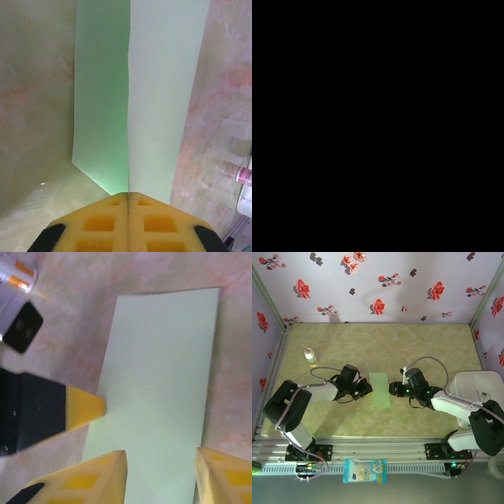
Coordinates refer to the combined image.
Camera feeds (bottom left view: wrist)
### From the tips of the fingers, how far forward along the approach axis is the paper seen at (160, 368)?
11.4 centimetres ahead.

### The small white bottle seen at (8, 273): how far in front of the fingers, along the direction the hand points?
Roughly 34.2 centimetres ahead of the tips.

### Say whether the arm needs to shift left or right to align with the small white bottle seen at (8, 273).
It's left for the small white bottle seen at (8, 273).

